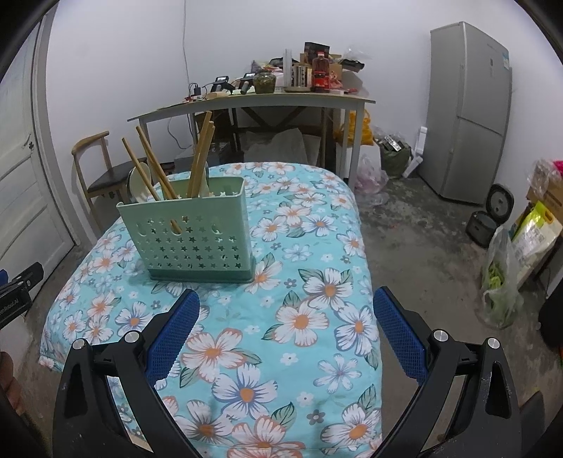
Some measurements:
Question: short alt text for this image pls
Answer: Green utensil basket on a floral tablecloth

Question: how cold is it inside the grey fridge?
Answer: Can't tell, a photo doesn't show the temperature inside the fridge.

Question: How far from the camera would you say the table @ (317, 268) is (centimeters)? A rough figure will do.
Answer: 32 centimeters.

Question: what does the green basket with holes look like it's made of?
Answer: It looks like plastic.

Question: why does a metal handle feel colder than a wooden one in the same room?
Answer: Metal conducts heat away from your hand faster than wood does.

